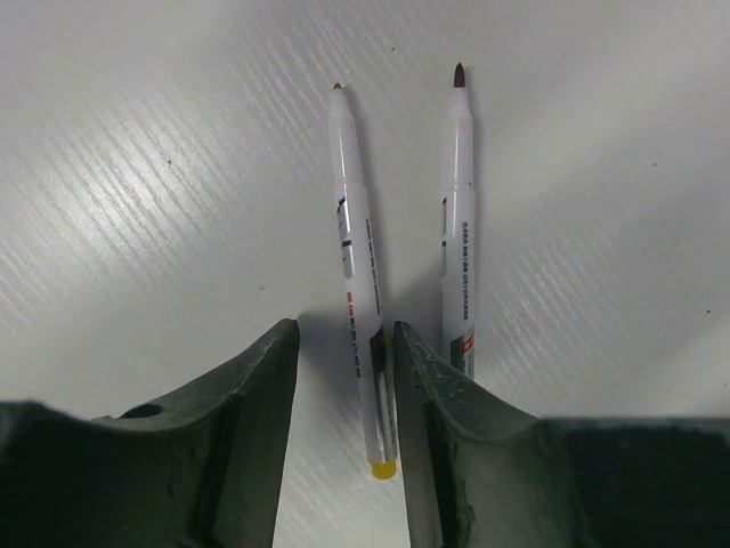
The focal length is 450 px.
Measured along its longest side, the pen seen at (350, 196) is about 5.2 in.
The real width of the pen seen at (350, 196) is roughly 0.4 in.
